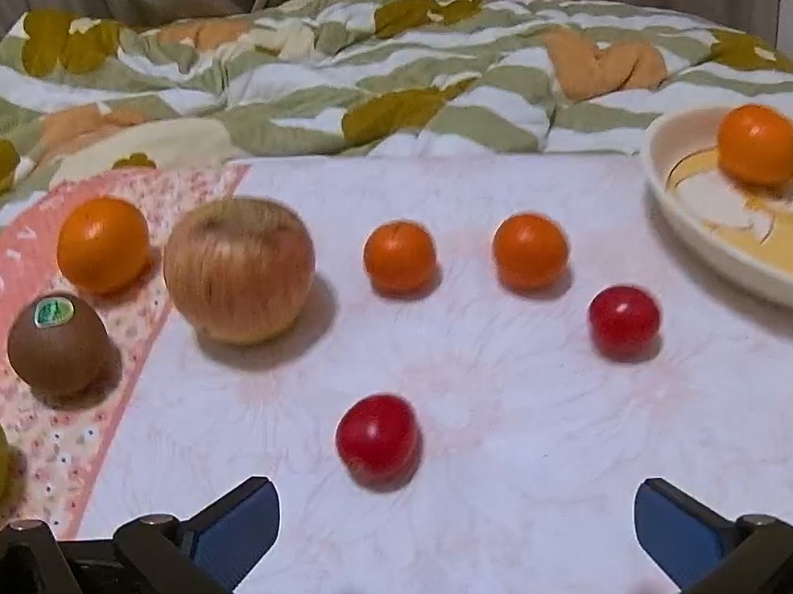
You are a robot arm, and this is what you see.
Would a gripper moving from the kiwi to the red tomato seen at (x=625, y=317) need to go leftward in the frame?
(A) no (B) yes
(A) no
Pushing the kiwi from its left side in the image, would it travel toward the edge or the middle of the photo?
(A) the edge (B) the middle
(B) the middle
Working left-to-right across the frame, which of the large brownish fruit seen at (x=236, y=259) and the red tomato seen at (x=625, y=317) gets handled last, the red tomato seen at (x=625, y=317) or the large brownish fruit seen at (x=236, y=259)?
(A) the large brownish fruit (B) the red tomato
(B) the red tomato
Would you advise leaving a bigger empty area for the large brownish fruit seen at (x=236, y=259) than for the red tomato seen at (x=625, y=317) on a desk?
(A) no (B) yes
(B) yes
